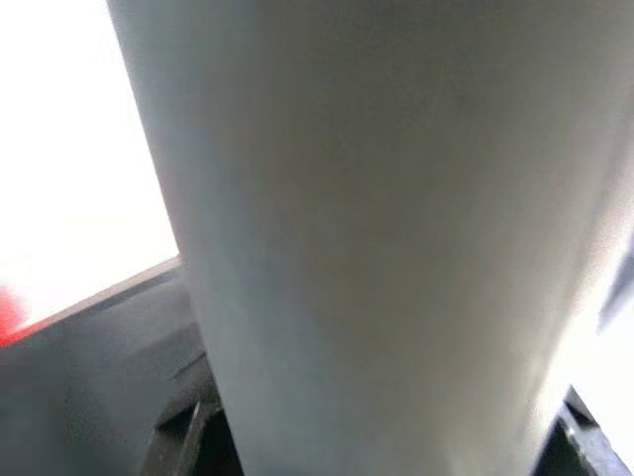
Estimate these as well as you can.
Question: So how far away from us is the leg at (376, 238) in this picture? Measure in millimetres. No need to be exact.
Answer: Its depth is about 43 millimeters.

Question: what depth is the spot at pixel (159, 450) at
Measure in millimetres. No need to be exact.
Answer: 60 millimeters, roughly.

Question: Is the spot at pixel (584, 37) nearer than 16 millimeters to the camera or not? (Y/N)
Answer: N

Question: distance camera the spot at pixel (498, 149)
Measure in millimetres. No need to be exact.
Answer: Maybe 39 millimeters.

